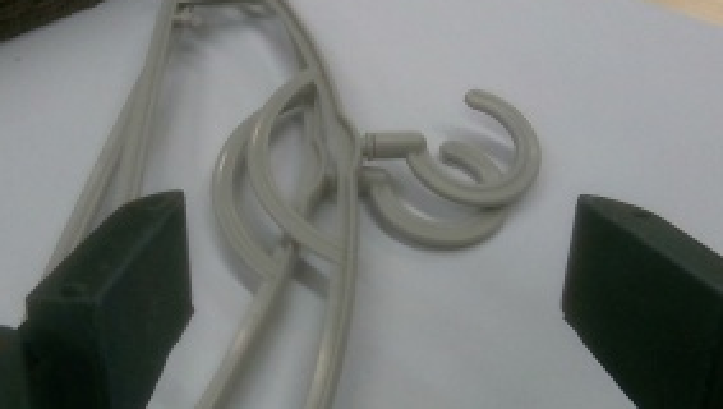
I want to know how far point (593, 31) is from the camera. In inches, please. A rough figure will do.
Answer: 14 in.
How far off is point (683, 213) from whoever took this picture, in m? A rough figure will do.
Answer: 0.26 m.
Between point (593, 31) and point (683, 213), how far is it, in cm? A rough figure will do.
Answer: 14 cm.
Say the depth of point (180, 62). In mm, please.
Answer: 324 mm.
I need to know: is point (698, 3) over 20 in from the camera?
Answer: No.
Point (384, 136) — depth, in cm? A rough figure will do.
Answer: 25 cm.
